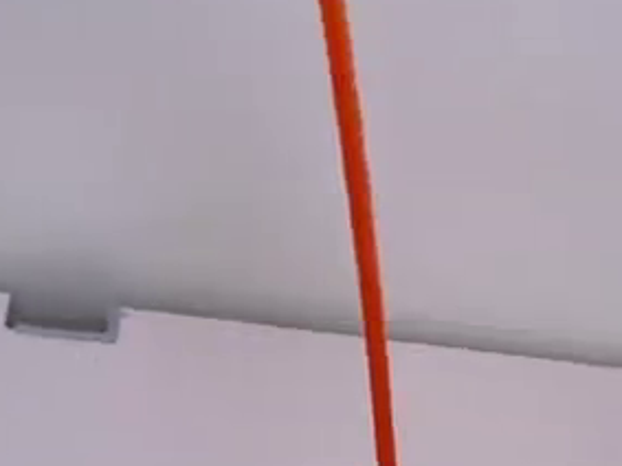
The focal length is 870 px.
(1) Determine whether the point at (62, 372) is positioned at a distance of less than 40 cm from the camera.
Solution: No
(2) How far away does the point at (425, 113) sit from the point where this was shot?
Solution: Approximately 51.4 cm
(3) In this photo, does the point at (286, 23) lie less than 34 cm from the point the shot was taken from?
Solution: No
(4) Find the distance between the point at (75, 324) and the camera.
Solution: Approximately 55.3 cm
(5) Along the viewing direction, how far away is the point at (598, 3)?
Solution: Approximately 47.6 cm
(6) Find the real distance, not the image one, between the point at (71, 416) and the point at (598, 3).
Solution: Approximately 37.6 cm
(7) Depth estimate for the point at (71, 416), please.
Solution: Approximately 49.4 cm
